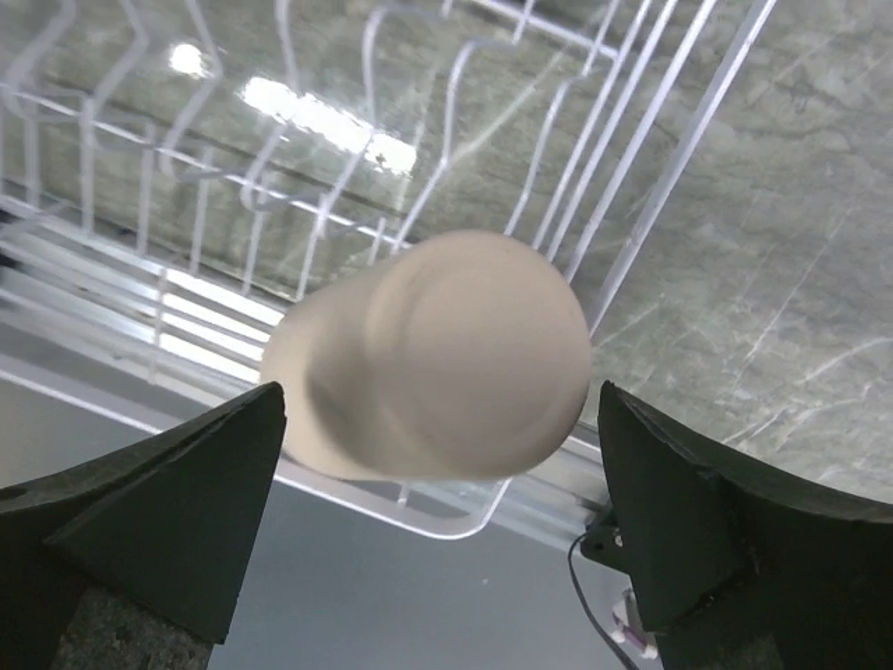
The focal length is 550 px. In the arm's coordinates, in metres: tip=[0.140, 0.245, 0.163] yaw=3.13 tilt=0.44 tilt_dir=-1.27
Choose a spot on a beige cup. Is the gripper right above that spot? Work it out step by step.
Beige cup: at (438, 363)
Where the gripper would land: (437, 399)
Gap right in the picture ≈ 0.004 m
Gap up in the picture ≈ 0.021 m
Picture right, in the arm's axes = (cos(yaw), sin(yaw)) = (cos(3.13), sin(3.13)) = (-1.000, 0.012)
Picture up, in the arm's axes = (-sin(yaw), cos(yaw)) = (-0.012, -1.000)
Move = gap right × picture right + gap up × picture up = 0.004 × (-1.000, 0.012) + 0.021 × (-0.012, -1.000) = (-0.004, -0.021) m
Target = tip + move = (0.140, 0.245) + (-0.004, -0.021) = (0.136, 0.224) m
Distance to move = √((-0.004)² + (-0.021)²) = 0.021 m
Lined up (within 0.02 m)? 0.021 ≥ 0.02, so no
